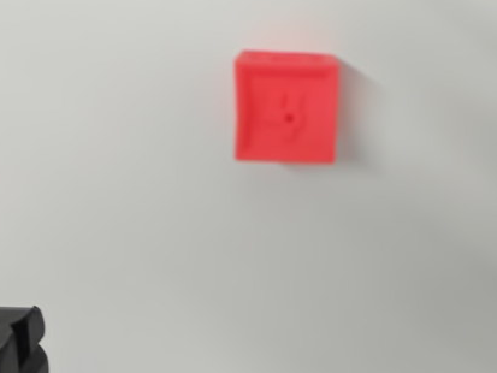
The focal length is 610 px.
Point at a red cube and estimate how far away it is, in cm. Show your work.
Position in the image: (285, 89)
Edges: (283, 162), (287, 54)
Size in pixels = √((287 - 283)² + (162 - 54)²) = 108 px
Real size ≈ 5.8 cm
Depth = focal length · real size / size in pixels = 610 · 5.8 / 108 = 32.8 cm
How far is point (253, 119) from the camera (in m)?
0.32
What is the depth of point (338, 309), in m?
0.40
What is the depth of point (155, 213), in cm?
37.9
